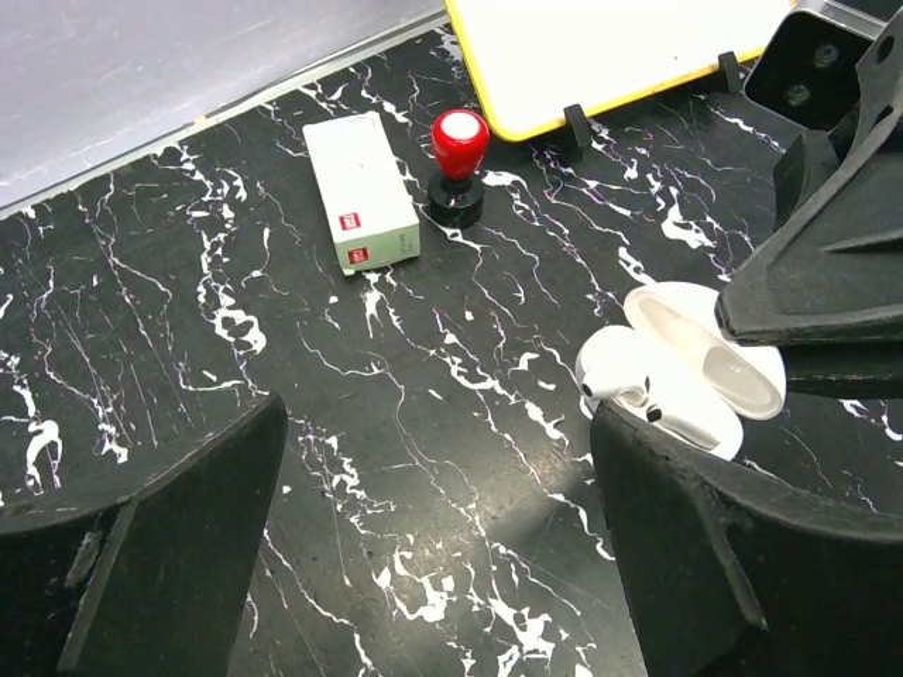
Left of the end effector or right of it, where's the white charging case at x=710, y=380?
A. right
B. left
A

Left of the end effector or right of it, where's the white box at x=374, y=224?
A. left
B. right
A

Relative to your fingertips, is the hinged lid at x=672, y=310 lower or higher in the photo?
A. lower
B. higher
B

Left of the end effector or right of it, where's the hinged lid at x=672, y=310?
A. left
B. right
B

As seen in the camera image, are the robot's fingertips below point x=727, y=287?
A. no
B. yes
B

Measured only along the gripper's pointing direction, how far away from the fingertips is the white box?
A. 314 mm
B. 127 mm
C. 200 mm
C

